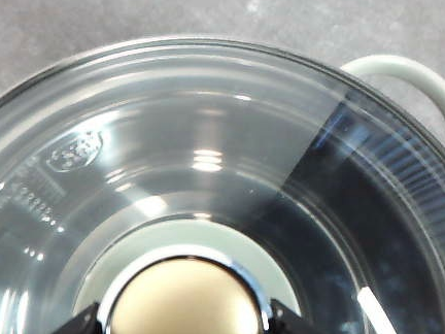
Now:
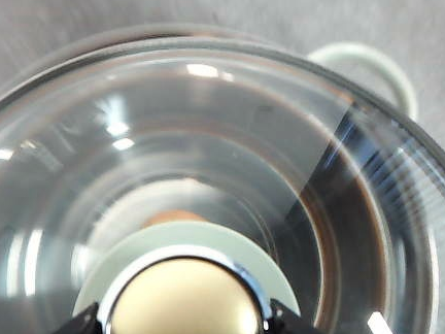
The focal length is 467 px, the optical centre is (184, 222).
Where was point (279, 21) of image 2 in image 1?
[291, 44]
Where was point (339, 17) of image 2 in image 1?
[357, 37]
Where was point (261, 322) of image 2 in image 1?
moved
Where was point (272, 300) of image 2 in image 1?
on the gripper
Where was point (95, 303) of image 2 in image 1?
on the gripper
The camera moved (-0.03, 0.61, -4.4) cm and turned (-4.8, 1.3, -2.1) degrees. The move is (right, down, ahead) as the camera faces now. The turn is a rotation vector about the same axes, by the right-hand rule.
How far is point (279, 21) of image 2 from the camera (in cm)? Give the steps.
Match in image 1: (291, 44)
Lens distortion: small
Without the rotation = (291, 44) rotated by (4.8, -1.3, 2.1) degrees = (291, 3)
Shift in y = 3 - 21 = -18 px
Pixels from centre = 3 - 222 = -219 px
Depth = (focal length * move down - pixels from centre * move ahead) / shift = (467 * 0.61 - (-219) * (-4.4)) / (-18) = (284.87 - 963.6) / (-18) = -678.73 / (-18) = 37.7 cm
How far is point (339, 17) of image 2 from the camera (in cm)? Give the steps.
Match in image 1: (357, 37)
Lens distortion: small
Without the rotation = (357, 37) rotated by (4.8, -1.3, 2.1) degrees = (359, -2)
Shift in x = 359 - 339 = 20 px
Pixels from centre = 359 - 184 = 175 px
Depth = (focal length * move right - pixels from centre * move ahead) / shift = (467 * (-0.03) - 175 * (-4.4)) / 20 = (-14.01 - (-770)) / 20 = 755.99 / 20 = 37.8 cm
